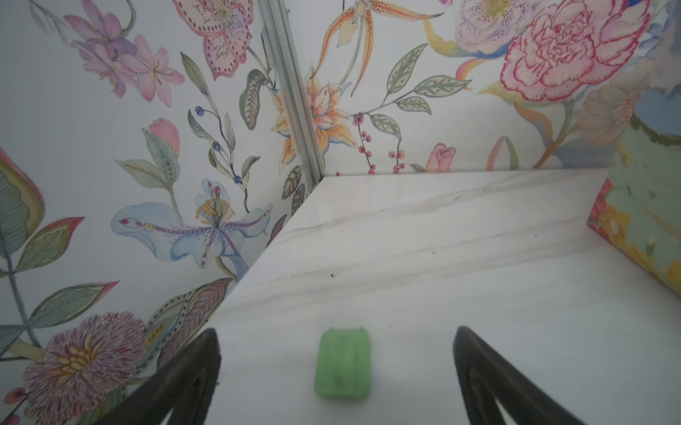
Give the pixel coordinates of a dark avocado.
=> The camera can't see the dark avocado from here.
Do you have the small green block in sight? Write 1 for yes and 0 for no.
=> 1
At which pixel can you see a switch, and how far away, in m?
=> I don't see a switch.
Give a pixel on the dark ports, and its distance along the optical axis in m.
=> I can't spot any dark ports.
